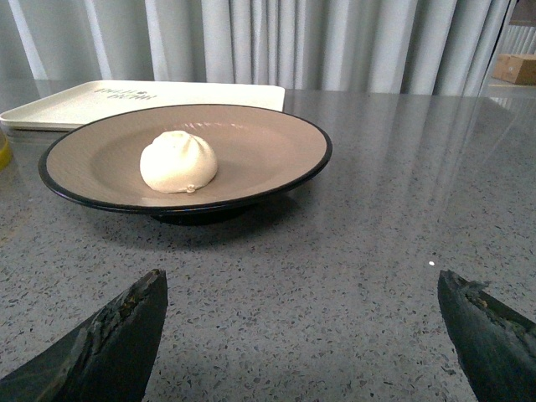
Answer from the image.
**Question:** Suppose a half-photo thumbnail must exclude the off-white bun. Which half, left or right, should it show?
**Answer:** right

**Question:** To set a cup down as far from the off-white bun as possible, which side of the image should it go on, right or left?
**Answer:** right

